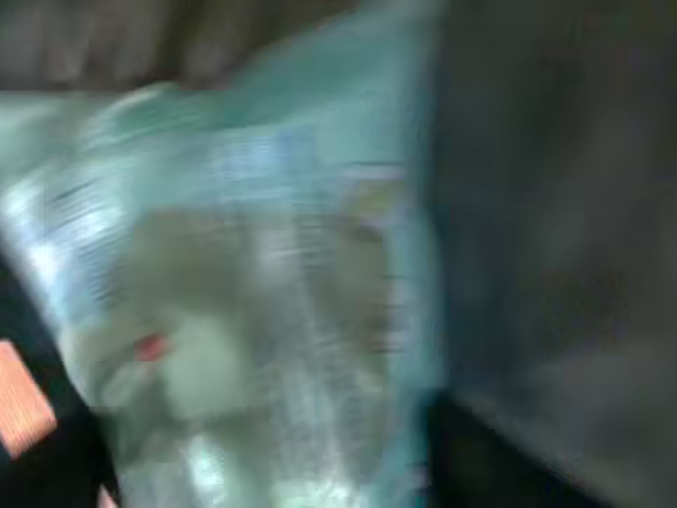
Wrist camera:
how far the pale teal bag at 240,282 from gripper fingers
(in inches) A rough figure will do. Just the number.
1

